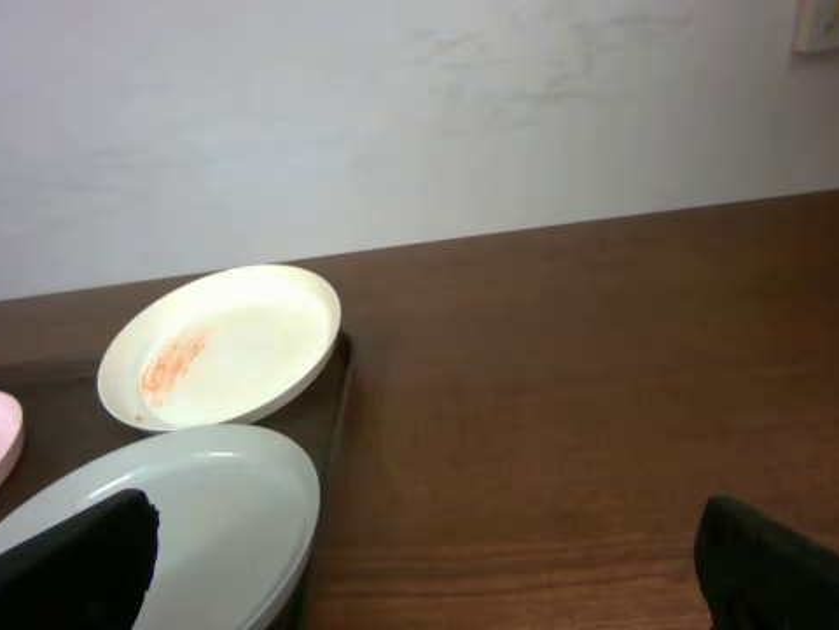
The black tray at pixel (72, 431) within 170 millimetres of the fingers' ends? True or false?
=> False
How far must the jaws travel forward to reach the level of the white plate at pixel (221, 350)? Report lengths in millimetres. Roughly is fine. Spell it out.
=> Three hundred twenty-nine millimetres
